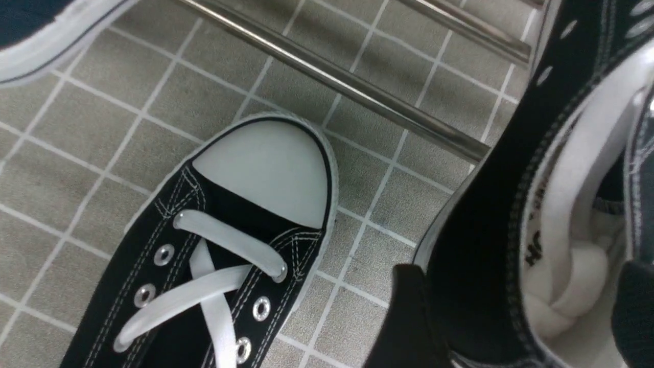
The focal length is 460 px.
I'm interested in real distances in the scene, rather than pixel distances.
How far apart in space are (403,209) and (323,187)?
0.262ft

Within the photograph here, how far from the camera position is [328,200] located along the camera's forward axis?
8.96 inches

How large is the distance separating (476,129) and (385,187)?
78 mm

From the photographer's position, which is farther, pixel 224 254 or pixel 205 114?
pixel 205 114

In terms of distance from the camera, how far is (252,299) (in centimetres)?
19.8

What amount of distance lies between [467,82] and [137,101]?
8.48 inches

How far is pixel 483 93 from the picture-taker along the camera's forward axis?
32.0 centimetres

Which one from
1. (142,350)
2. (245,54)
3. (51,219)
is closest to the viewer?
(142,350)

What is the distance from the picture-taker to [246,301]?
0.644ft

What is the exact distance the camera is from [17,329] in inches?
9.55

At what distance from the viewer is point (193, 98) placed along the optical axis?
288mm

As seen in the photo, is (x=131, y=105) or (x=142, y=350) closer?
(x=142, y=350)

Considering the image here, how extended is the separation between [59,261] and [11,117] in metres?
0.09

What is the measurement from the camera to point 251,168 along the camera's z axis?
0.737ft

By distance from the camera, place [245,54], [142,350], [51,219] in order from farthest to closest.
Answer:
1. [245,54]
2. [51,219]
3. [142,350]

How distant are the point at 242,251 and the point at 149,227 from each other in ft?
0.14

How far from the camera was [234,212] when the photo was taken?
0.706 ft

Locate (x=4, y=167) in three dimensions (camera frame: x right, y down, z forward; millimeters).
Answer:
(-188, -14, 263)

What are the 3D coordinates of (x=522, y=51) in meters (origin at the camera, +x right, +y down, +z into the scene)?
(0.132, -0.100, 0.331)

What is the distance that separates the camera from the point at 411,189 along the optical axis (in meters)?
0.29

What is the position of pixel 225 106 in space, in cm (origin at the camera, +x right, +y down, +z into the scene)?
(-7.0, -5.4, 28.9)

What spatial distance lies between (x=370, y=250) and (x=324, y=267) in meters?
0.03

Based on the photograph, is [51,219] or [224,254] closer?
[224,254]
